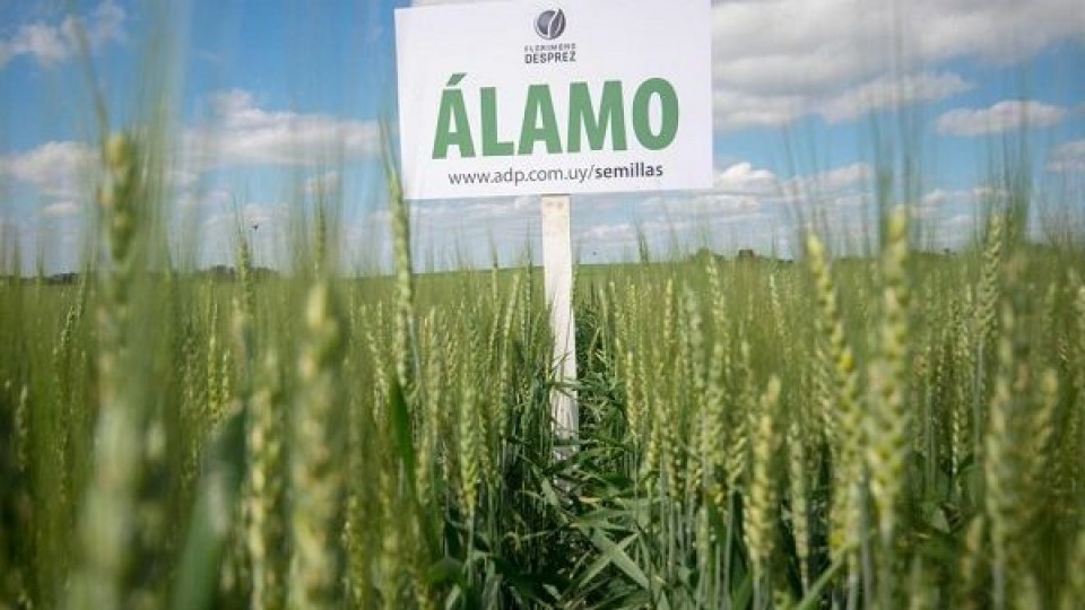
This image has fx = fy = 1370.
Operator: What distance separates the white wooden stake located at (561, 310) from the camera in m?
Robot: 2.57
